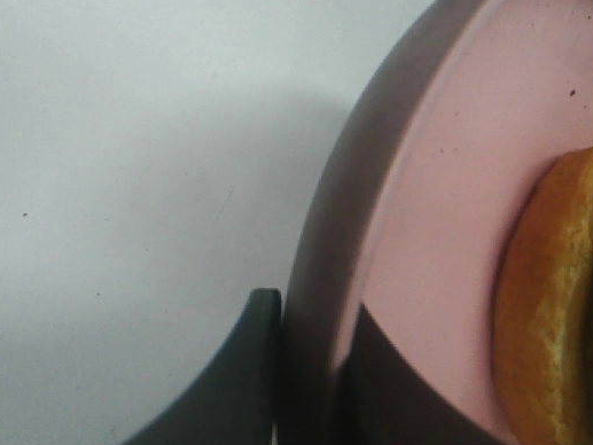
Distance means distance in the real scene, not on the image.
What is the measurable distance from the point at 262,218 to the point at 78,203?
0.281ft

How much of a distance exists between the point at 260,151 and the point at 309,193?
0.037 m

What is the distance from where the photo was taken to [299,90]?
0.275 metres

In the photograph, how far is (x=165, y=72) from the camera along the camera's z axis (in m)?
0.232

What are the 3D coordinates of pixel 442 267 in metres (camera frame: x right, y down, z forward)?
(0.038, 0.012, 0.149)

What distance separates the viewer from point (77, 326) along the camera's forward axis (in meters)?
0.228

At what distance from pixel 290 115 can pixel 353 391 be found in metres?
0.206

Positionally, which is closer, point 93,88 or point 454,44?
point 454,44

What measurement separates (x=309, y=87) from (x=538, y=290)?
0.163 metres

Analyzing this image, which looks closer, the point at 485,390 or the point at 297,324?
the point at 297,324

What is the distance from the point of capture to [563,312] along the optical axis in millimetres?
145

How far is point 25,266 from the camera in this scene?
21.2 centimetres

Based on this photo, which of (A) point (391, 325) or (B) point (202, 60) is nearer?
(A) point (391, 325)

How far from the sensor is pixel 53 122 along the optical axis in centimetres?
20.9

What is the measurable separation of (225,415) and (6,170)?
0.164m

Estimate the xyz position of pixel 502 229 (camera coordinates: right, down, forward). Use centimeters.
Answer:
(5.8, 0.2, 16.2)

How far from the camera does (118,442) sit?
24.7 cm

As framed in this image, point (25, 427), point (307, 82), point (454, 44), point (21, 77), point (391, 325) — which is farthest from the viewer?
point (307, 82)

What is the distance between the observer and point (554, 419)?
0.148 metres

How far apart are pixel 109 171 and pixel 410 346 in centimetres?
14.0

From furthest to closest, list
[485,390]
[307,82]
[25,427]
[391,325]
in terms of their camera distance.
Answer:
[307,82]
[25,427]
[485,390]
[391,325]

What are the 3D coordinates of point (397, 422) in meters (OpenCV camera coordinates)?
(0.013, 0.025, 0.074)

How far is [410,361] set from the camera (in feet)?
0.473
